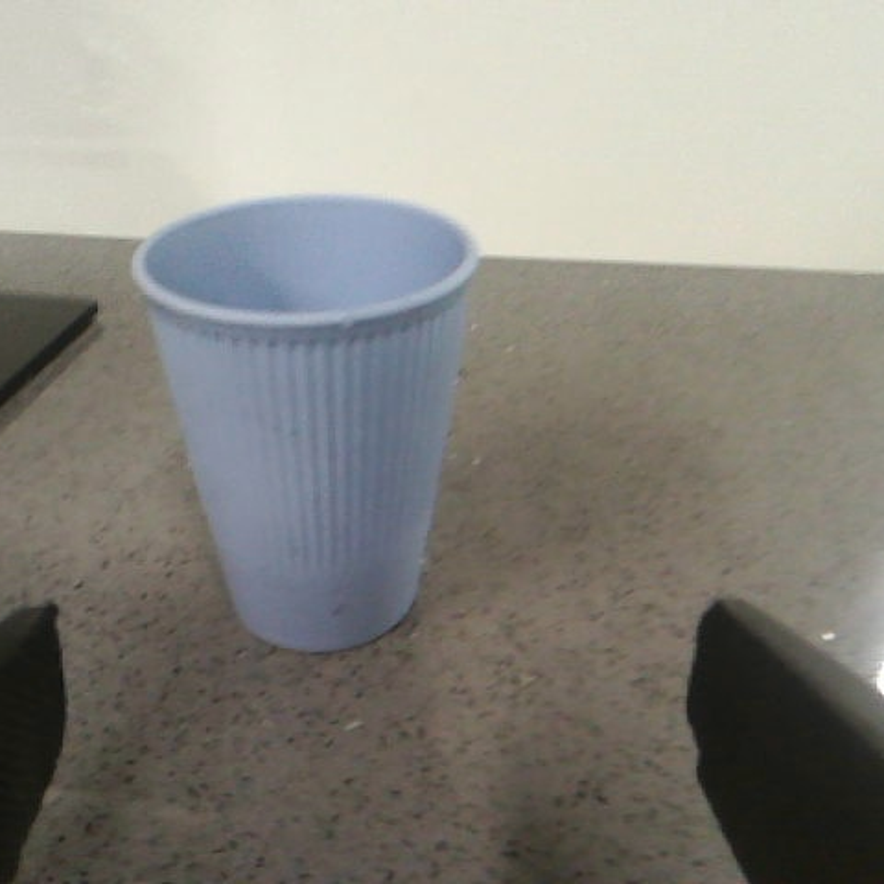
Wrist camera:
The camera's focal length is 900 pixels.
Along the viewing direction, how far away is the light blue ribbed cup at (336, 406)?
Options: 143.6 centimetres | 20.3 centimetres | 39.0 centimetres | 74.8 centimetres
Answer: 20.3 centimetres
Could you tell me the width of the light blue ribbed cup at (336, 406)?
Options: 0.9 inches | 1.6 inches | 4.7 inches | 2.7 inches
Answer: 2.7 inches
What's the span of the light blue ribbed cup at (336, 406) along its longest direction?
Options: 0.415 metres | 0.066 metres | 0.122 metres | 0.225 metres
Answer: 0.122 metres
